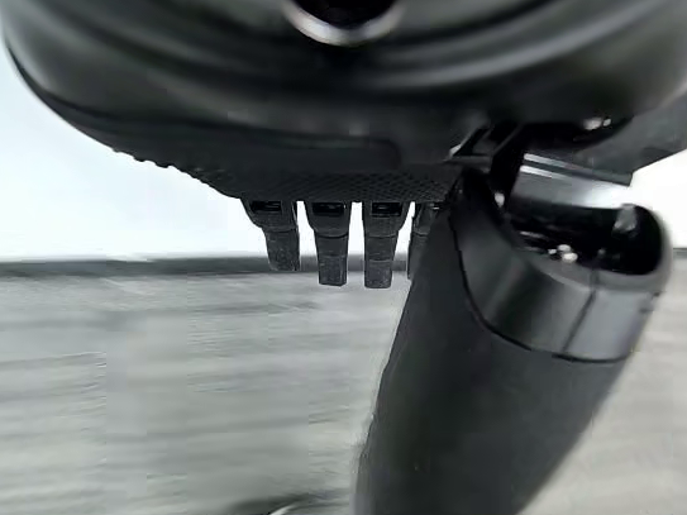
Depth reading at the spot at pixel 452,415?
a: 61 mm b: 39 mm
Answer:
a
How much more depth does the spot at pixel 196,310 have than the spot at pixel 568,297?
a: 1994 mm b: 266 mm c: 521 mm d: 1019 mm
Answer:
c
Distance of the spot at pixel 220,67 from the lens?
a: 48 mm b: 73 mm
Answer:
a
